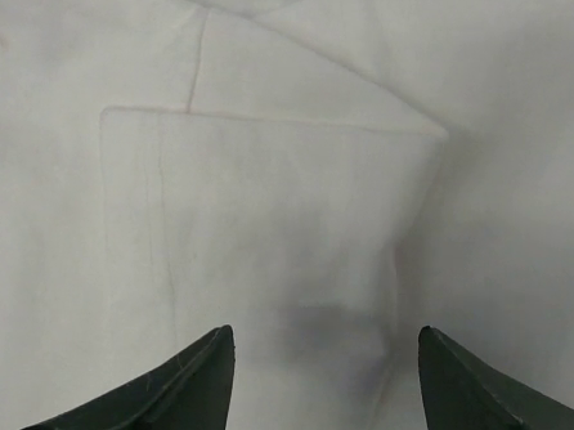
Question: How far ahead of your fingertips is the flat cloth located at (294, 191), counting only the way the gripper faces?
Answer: About 0.043 m, forward only.

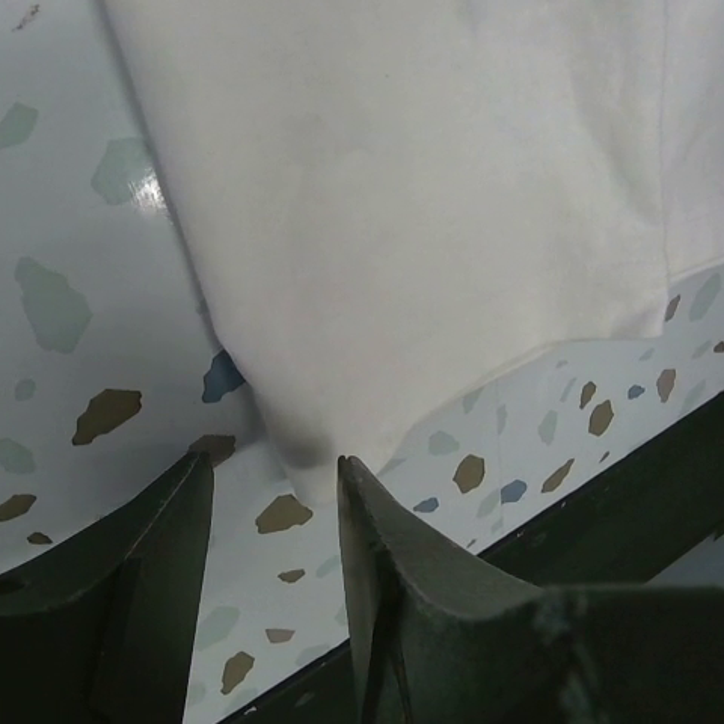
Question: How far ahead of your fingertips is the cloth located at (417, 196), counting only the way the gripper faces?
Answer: About 0.055 m, forward only.

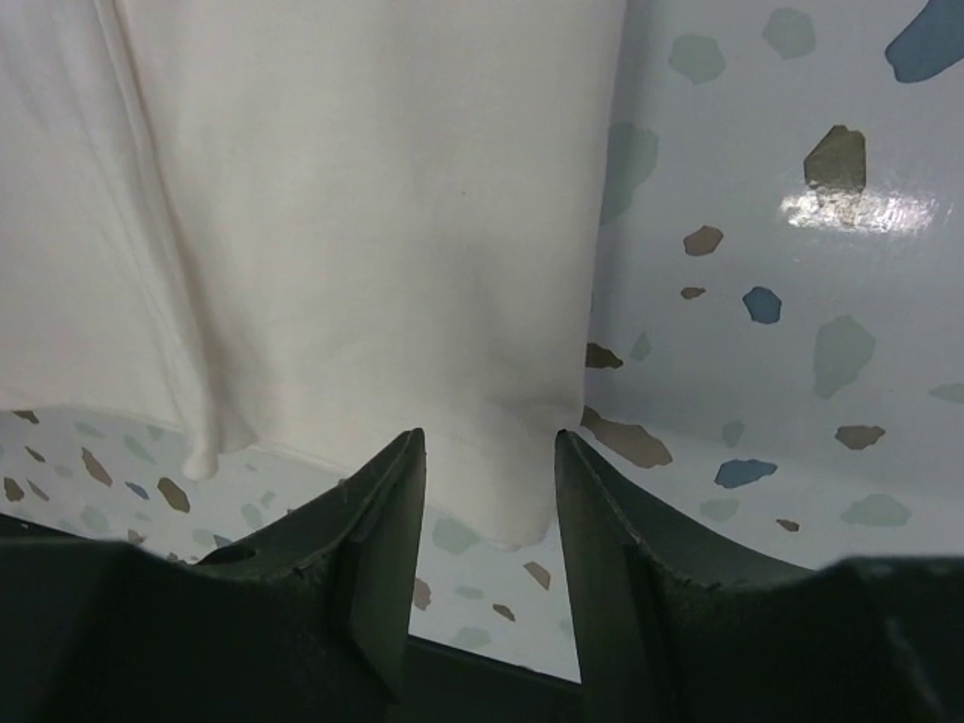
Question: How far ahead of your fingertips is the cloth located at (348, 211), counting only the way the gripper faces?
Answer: About 0.046 m, forward only.

